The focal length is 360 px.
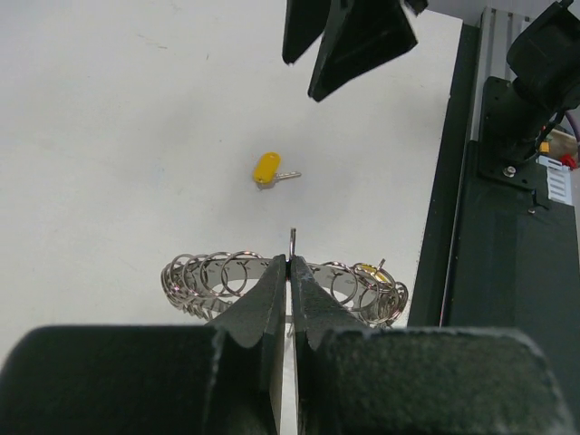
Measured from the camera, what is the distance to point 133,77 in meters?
0.48

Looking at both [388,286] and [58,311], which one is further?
[58,311]

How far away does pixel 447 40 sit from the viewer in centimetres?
57.8

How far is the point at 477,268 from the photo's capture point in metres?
0.37

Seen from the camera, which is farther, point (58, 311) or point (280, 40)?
point (280, 40)

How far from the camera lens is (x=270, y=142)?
1.438 ft

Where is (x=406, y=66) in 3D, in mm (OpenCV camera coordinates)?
(173, -237, 535)

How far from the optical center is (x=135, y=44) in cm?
51.3

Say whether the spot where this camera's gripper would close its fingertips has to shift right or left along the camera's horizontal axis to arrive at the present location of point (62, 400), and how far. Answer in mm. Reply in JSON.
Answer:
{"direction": "left", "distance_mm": 18}

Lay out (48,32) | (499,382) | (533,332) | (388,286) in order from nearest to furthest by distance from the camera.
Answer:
(499,382)
(388,286)
(533,332)
(48,32)

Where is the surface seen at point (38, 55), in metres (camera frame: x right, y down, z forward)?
(-0.349, -0.230, 0.485)

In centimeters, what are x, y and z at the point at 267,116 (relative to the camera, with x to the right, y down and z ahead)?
(-3.1, -13.8, 46.1)

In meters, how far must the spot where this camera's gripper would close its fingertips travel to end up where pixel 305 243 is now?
0.22

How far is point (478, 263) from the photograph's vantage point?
0.38 metres

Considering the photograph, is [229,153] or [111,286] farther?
[229,153]

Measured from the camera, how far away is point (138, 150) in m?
0.42

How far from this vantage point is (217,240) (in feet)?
1.20

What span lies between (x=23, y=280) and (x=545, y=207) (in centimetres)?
56.2

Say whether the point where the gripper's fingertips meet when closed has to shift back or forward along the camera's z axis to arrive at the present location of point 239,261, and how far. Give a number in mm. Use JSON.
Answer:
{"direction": "forward", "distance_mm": 35}

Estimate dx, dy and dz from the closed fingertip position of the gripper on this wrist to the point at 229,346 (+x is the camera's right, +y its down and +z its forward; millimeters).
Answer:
(-6, -3, -108)

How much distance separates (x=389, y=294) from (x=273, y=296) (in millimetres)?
109

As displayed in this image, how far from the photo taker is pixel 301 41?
0.932 feet

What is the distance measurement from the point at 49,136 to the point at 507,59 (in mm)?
542

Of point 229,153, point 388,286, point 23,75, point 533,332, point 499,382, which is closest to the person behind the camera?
point 499,382

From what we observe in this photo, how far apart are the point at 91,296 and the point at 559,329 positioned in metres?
0.45

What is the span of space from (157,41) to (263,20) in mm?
170

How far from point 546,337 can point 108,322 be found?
16.20 inches
